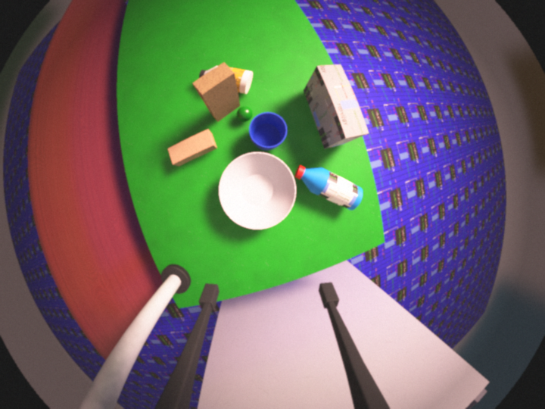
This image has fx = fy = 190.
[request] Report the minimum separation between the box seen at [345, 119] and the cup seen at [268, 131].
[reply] roughly 10 centimeters
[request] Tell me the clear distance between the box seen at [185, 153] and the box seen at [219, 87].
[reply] roughly 3 centimeters
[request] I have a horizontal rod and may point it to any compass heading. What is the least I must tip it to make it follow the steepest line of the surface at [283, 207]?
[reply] roughly 52°
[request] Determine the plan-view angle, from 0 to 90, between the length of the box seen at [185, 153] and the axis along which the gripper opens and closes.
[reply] roughly 21°
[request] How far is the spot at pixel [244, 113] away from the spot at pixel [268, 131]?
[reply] roughly 8 centimeters
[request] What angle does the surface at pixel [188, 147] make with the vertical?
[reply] roughly 90°
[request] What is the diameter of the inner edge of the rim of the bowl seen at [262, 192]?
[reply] roughly 16 centimeters
